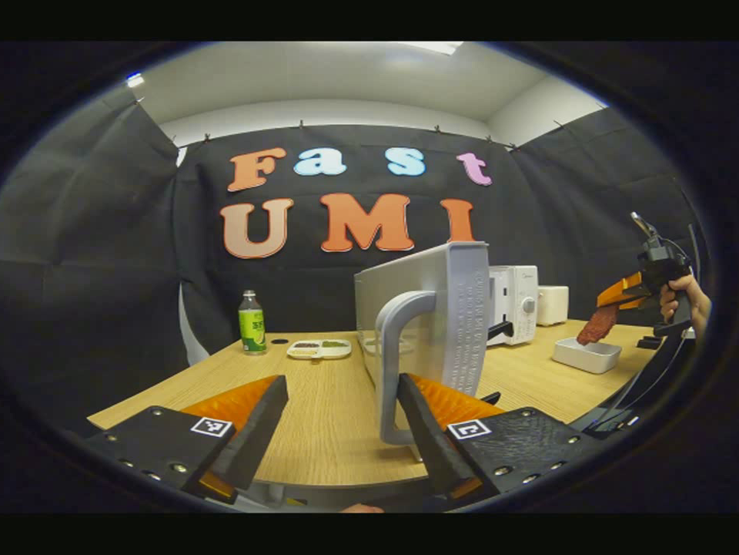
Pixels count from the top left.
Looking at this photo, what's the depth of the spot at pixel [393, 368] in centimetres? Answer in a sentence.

In this image, the depth of the spot at pixel [393, 368] is roughly 14.5 centimeters.

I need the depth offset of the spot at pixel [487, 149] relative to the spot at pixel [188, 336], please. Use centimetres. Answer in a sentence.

Compared with the spot at pixel [188, 336], the spot at pixel [487, 149] is farther from the lens by 13.6 centimeters.

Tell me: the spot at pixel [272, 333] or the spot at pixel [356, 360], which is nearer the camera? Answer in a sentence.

Between the spot at pixel [272, 333] and the spot at pixel [356, 360], the one more in the foreground is the spot at pixel [356, 360].

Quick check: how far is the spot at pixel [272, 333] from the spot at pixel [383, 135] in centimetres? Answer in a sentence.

Measured point to point, the spot at pixel [272, 333] and the spot at pixel [383, 135] are 113.8 centimeters apart.

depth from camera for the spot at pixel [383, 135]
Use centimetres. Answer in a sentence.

The spot at pixel [383, 135] is at a depth of 102.2 centimeters.

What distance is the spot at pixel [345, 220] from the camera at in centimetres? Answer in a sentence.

The spot at pixel [345, 220] is at a depth of 94.0 centimeters.

